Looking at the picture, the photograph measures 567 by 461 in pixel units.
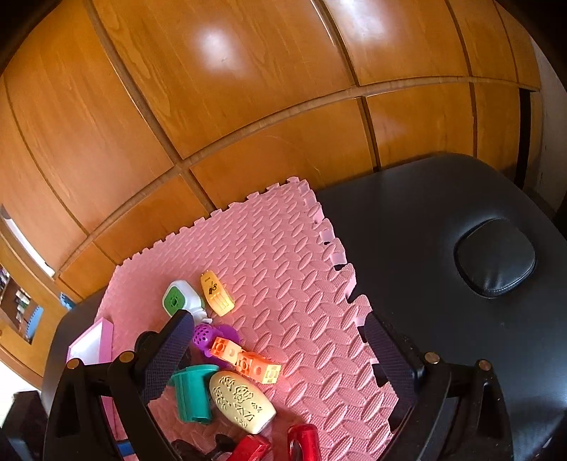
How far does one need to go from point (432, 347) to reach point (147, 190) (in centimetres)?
56.5

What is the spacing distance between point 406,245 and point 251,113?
344 millimetres

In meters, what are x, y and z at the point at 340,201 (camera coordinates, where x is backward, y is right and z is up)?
(-0.358, 0.105, 0.079)

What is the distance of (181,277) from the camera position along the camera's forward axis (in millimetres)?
355

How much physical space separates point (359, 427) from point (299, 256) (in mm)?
215

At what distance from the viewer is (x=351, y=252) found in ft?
0.865

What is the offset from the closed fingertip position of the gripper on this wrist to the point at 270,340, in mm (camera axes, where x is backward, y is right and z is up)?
(-89, -10, -63)

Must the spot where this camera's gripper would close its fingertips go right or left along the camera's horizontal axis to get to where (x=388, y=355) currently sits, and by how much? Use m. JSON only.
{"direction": "right", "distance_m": 0.047}

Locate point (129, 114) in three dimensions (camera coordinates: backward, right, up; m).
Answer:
(-0.296, -0.296, 0.264)

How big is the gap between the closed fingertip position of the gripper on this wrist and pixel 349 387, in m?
0.108

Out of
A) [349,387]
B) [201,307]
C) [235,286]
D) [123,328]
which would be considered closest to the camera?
[349,387]

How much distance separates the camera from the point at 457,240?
0.227 m

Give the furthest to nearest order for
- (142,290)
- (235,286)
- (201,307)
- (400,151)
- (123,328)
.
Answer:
(400,151)
(142,290)
(123,328)
(235,286)
(201,307)

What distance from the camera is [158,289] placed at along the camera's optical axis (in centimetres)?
35.9

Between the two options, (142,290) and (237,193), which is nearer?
(142,290)

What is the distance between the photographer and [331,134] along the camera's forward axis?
38.9 cm

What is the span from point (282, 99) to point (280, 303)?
0.350 metres

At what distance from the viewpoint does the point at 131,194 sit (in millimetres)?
411

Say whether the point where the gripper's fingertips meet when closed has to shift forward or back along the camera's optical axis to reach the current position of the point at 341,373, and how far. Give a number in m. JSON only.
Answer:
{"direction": "forward", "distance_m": 0.038}

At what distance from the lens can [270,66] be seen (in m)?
0.291

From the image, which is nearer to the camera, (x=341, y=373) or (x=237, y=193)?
(x=341, y=373)

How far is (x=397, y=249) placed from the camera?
0.812 feet

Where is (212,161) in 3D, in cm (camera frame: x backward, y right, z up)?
(-40.3, -13.4, 17.3)

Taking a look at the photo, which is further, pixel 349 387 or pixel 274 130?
pixel 274 130

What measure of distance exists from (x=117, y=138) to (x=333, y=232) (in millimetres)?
464

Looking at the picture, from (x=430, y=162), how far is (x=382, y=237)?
259 mm

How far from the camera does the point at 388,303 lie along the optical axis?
201 millimetres
